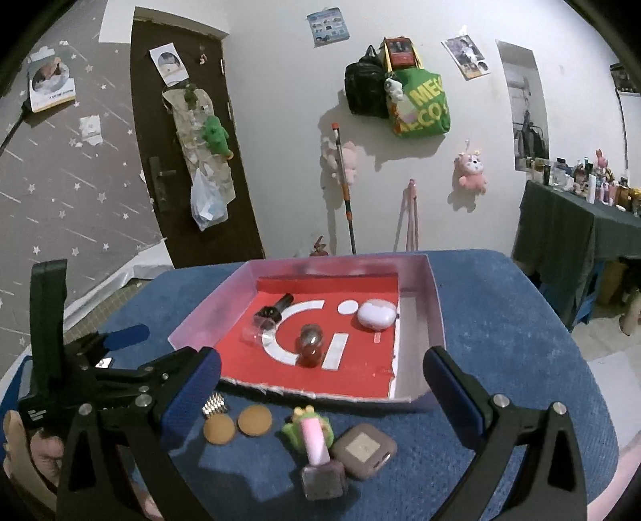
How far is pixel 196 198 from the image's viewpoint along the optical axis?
41.20 inches

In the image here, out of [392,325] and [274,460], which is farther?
[392,325]

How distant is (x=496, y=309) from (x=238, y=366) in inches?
15.21

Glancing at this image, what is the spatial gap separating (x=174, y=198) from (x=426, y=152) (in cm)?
134.8

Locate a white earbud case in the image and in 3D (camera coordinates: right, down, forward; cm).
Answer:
(376, 315), at (7.3, 4.9, 31.7)

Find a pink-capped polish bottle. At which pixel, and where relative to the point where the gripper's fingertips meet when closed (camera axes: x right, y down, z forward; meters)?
[318, 453], offset (-0.003, 0.102, 0.030)

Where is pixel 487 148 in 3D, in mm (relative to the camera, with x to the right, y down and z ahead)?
(969, -753, 1037)

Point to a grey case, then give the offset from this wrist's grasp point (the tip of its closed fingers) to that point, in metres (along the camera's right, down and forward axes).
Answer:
[362,448], offset (0.035, 0.111, 0.044)

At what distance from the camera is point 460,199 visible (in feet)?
4.105

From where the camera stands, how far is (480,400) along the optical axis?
0.063 metres

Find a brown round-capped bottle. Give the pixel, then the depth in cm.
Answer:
[309, 344], 28.6 cm

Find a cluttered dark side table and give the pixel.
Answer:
(580, 216)

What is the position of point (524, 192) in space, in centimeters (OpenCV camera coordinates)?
(126.9, -53.8, 106.8)

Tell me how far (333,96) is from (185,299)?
1319 mm

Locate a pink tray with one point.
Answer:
[434, 308]

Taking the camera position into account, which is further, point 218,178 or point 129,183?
point 218,178

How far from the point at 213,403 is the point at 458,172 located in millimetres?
1518

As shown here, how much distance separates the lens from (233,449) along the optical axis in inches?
7.83

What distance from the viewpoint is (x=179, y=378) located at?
0.076 m

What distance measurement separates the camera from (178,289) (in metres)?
0.553

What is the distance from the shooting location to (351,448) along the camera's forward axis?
0.576 ft

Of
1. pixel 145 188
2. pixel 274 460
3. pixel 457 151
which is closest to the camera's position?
pixel 274 460

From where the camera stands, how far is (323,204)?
4.973ft
